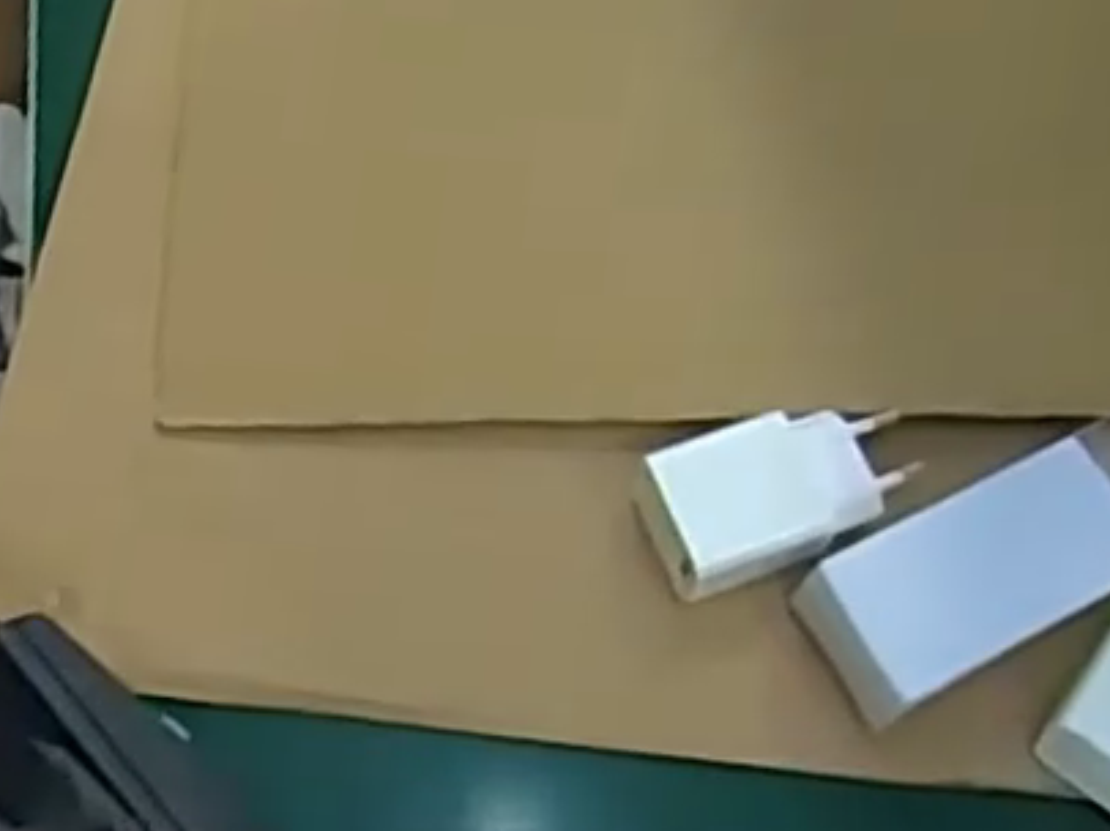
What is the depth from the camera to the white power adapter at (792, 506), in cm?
48.2
